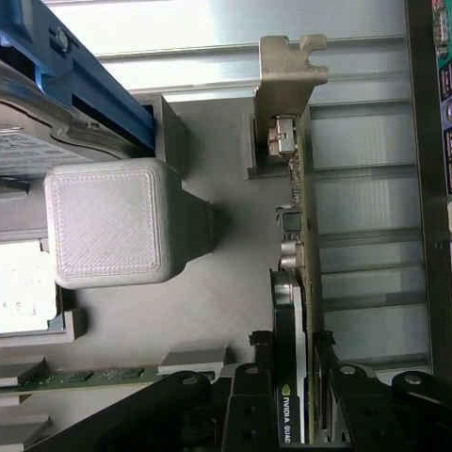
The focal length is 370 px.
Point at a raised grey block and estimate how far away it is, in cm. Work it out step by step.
Location: (109, 221)
Edge pixels: (125, 160), (136, 284)
Size in the image = sqrt((136 - 125)^2 + (284 - 160)^2) = 124 px
Actual size: about 2.9 cm
Depth = focal length * actual size / size in the image = 370 * 2.9 / 124 = 8.7 cm
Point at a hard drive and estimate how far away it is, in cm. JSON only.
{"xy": [10, 151], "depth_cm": 14.5}
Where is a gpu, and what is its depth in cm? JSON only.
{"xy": [299, 245], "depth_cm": 15.7}
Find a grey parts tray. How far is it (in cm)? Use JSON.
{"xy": [208, 311], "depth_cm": 22.6}
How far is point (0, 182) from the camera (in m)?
0.197
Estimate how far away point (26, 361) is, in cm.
21.7
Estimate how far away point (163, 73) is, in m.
0.228
